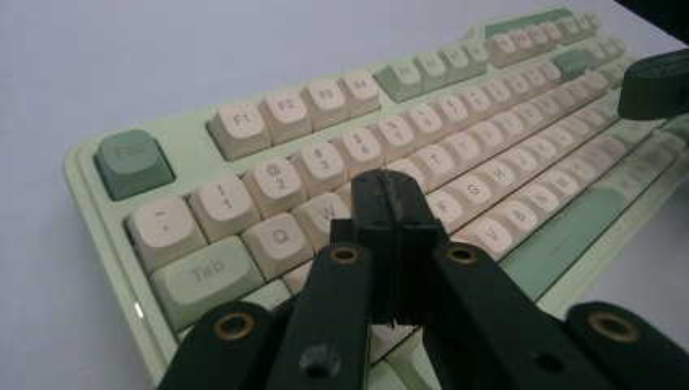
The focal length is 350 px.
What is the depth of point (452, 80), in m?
0.187
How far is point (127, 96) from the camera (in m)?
0.172
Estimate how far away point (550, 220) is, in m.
0.154
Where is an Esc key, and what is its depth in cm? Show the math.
Position in the image: (132, 161)
Edges: (121, 131), (143, 193)
Size in pixels = sqrt((143 - 121)^2 + (193 - 131)^2) = 66 px
Real size ≈ 2.0 cm
Depth = focal length * real size / size in pixels = 350 * 2.0 / 66 = 10.6 cm
